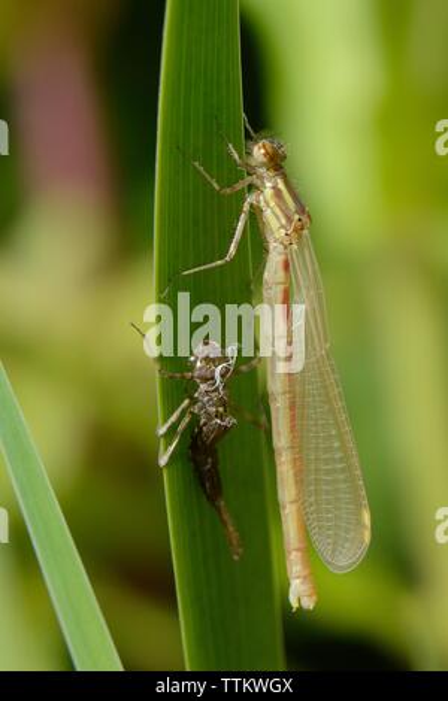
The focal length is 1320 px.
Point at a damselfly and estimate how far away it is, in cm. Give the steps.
Pixel: (308, 385)
Edge pixels: (250, 130), (312, 604)
Size in pixels = √((312 - 250)² + (604 - 130)²) = 478 px
Physical size ≈ 3.4 cm
Distance = focal length × physical size / size in pixels = 1320 × 3.4 / 478 = 9.4 cm
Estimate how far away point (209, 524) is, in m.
0.078
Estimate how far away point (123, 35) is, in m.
0.099
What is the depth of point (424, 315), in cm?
9.9
